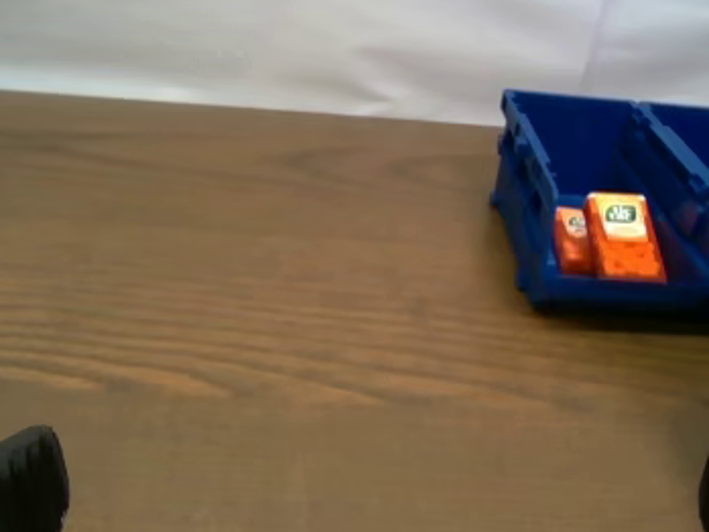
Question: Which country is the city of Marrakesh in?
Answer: Morocco

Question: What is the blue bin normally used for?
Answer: It is normally used for storing and sorting small items.

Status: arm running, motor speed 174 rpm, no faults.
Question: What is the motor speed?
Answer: The motor speed is 174 rpm.

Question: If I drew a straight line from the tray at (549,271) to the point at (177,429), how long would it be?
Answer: about 20.6 centimetres

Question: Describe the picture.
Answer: A blue plastic bin holding two orange Tic Tac boxes sits at the right of a brown wood-grain surface, with a white backdrop behind and dark gripper tips at the lower edges.

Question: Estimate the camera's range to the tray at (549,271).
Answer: about 35.6 centimetres

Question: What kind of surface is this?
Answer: It is a brown tabletop with a wood-grain look.

